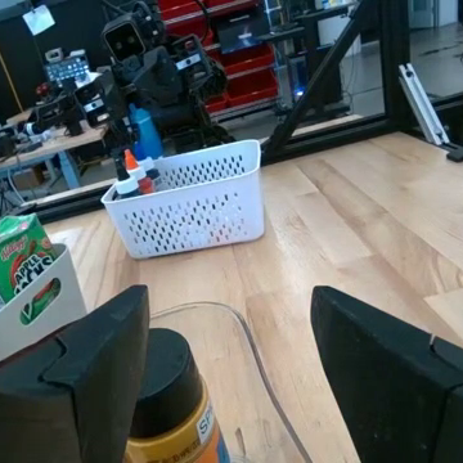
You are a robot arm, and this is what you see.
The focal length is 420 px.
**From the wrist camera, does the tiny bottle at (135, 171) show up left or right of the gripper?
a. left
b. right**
a. left

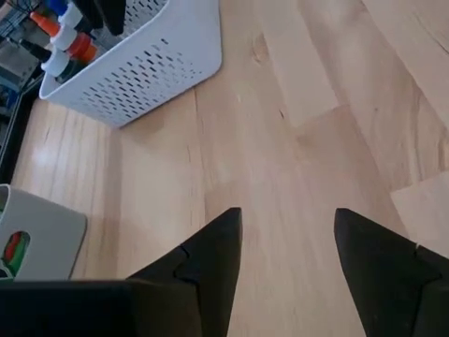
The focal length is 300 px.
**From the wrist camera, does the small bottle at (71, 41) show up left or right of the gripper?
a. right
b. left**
b. left

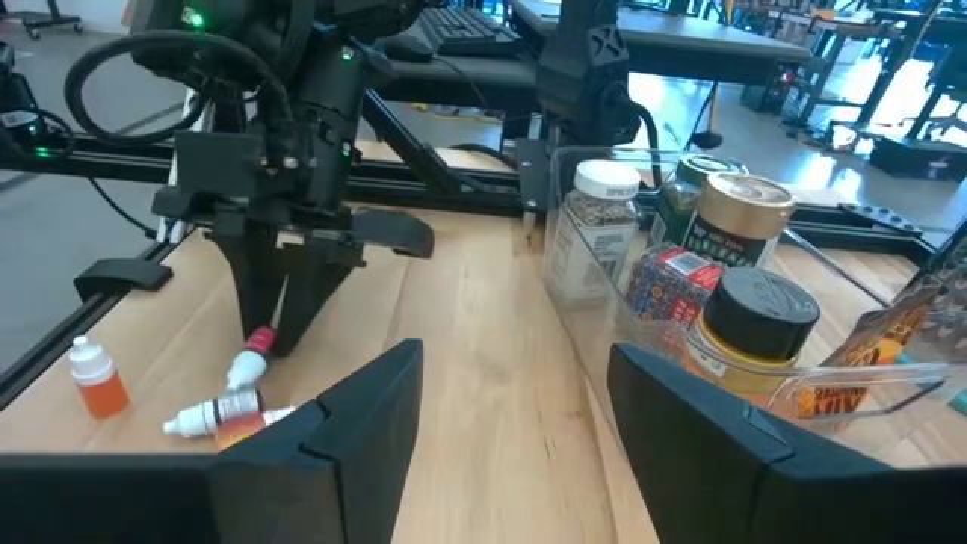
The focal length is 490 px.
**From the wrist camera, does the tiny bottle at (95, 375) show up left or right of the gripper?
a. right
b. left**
b. left

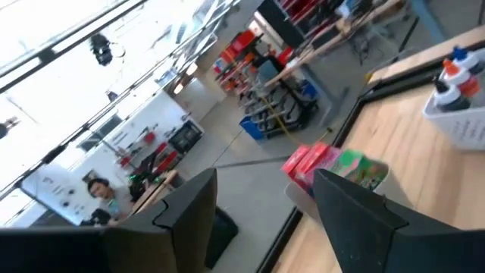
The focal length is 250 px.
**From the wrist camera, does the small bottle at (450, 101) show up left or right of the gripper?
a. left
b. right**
b. right

